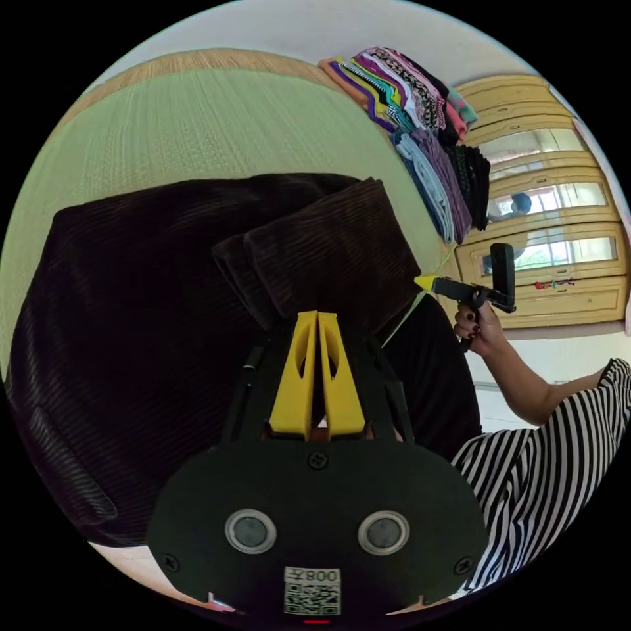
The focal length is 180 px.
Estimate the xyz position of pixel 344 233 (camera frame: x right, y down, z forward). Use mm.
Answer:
(36, -117, 229)

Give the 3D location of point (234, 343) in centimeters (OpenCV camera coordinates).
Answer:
(-7.9, 2.0, 16.7)

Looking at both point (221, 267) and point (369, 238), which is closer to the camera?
point (221, 267)

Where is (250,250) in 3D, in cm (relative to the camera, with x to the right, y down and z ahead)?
(-6.5, -6.9, 16.4)

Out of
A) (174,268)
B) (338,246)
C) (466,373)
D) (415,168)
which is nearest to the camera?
(174,268)

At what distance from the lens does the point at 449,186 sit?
47.5 centimetres

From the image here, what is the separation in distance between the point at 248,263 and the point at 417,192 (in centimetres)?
69.9

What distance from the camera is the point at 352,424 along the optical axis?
0.063m

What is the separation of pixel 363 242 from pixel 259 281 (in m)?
0.162

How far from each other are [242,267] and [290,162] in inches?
8.82

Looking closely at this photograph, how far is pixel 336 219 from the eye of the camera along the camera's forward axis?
0.729ft

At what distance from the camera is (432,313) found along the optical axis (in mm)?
393

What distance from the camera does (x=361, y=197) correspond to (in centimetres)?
25.1

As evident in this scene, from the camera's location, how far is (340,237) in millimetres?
224

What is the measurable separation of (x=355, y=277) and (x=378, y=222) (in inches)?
4.93

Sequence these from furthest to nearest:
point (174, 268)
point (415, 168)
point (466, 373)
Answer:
point (415, 168) → point (466, 373) → point (174, 268)

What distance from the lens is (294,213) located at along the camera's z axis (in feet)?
0.624

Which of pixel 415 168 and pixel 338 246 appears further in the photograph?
pixel 415 168

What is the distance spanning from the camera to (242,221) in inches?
6.68

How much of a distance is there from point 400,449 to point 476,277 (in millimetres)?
1823

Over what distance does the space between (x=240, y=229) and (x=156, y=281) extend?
0.098 m

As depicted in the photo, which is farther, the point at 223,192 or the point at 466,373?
the point at 466,373

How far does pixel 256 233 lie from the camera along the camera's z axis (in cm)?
16.6
